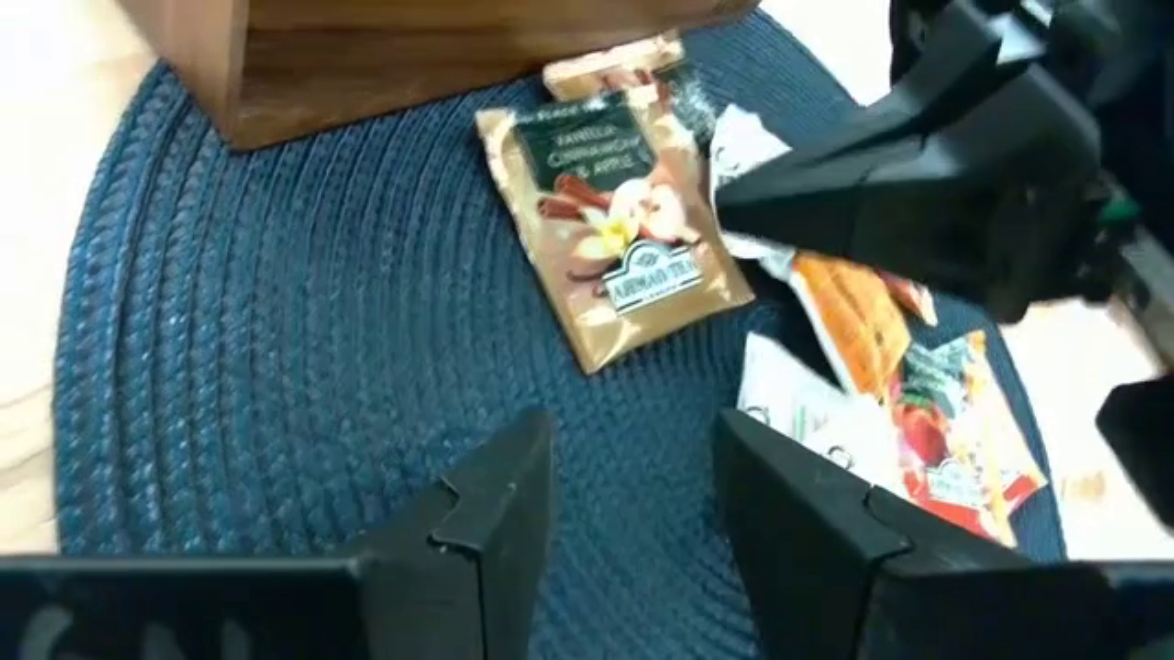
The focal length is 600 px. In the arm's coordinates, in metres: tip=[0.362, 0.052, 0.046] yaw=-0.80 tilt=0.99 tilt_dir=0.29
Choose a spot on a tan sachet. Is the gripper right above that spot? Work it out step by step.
Tan sachet: pixel (593, 156)
Spot straight below the gripper: (536, 482)
Error right in the picture ≈ 0.007 m
Error up in the picture ≈ 0.096 m
Picture right, in the arm's axes = (cos(yaw), sin(yaw)) = (cos(-0.80), sin(-0.80)) = (0.697, -0.717)
Picture up, in the arm's axes = (-sin(yaw), cos(yaw)) = (0.717, 0.697)
Move = error right × picture right + error up × picture up = 0.007 × (0.697, -0.717) + 0.096 × (0.717, 0.697) = (0.074, 0.062) m
Goal = tip + move = (0.362, 0.052) + (0.074, 0.062) = (0.436, 0.114) m
Distance to move = √(0.074² + 0.062²) = 0.097 m
Lined up (within 0.02 m)? 0.097 ≥ 0.02, so no
